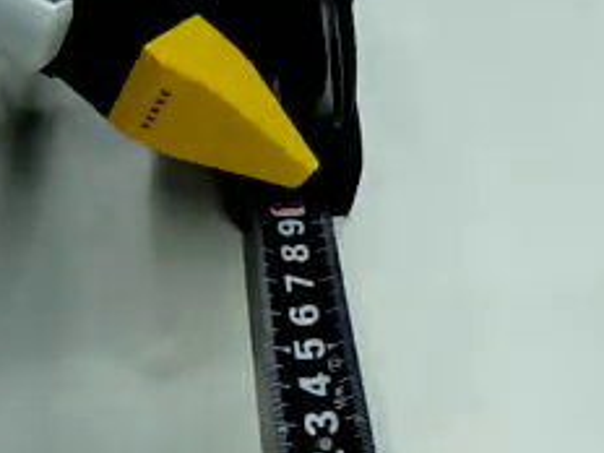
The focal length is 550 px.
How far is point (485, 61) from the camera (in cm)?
21.5
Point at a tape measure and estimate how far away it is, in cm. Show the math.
Location: (316, 420)
Edge pixels: (261, 384), (358, 366)
Span in the image = √((358 - 261)² + (384 - 366)²) = 99 px
True span ≈ 2.4 cm
Depth = focal length · true span / span in the image = 550 · 2.4 / 99 = 13.3 cm
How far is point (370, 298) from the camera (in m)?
0.16
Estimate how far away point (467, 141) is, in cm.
19.0
